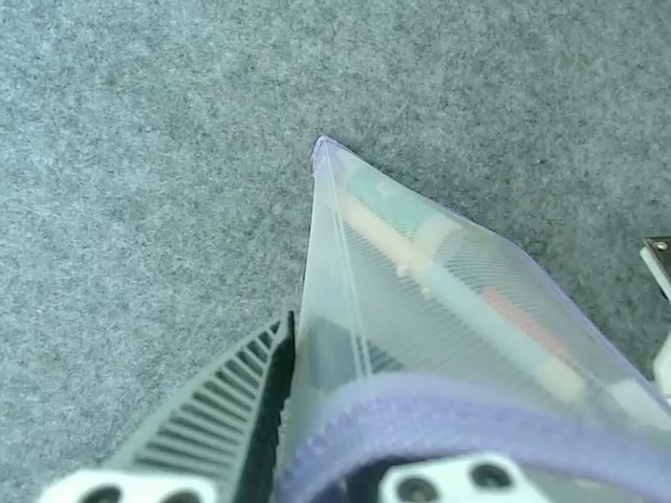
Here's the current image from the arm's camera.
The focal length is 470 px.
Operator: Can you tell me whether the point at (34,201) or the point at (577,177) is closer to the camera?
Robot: the point at (34,201)
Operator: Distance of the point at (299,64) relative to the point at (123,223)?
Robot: 12.6 centimetres
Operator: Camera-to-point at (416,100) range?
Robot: 26.8 centimetres
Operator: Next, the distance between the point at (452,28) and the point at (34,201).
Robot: 24.3 centimetres
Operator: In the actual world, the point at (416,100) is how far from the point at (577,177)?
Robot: 11.0 centimetres
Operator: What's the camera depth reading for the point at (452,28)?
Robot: 27.1 centimetres
